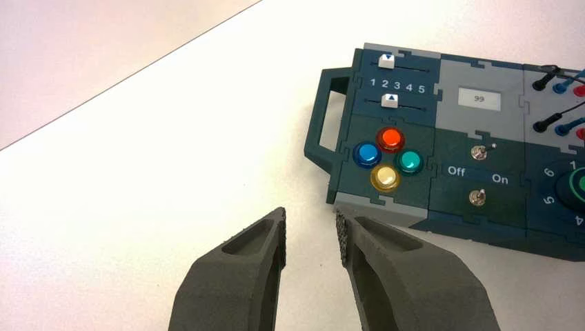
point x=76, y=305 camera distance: 41cm
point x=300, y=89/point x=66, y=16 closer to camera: Point x=300, y=89
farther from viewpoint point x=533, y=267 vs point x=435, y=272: Point x=533, y=267
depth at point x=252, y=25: 54cm
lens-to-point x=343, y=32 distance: 52cm
